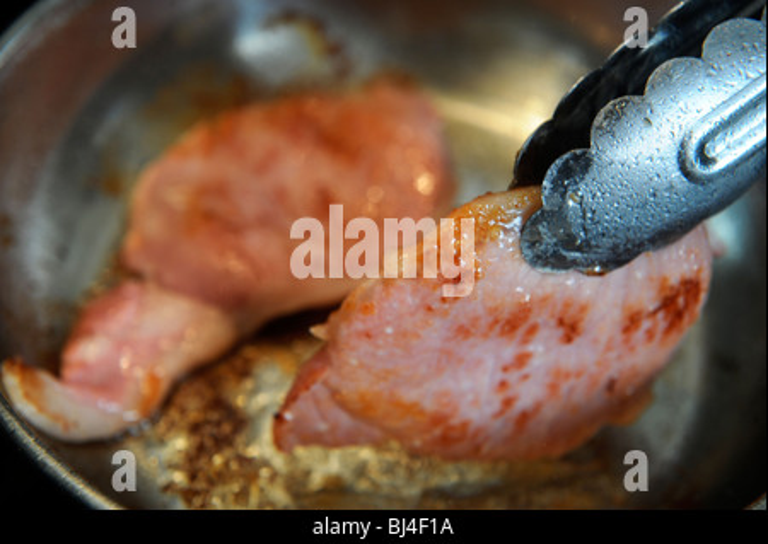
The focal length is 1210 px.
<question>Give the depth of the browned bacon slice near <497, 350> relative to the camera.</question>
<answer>0.302 m</answer>
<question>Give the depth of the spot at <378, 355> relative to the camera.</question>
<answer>0.296 m</answer>
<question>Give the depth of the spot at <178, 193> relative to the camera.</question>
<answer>0.370 m</answer>
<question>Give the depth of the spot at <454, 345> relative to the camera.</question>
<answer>0.299 m</answer>
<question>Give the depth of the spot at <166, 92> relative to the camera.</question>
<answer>0.394 m</answer>
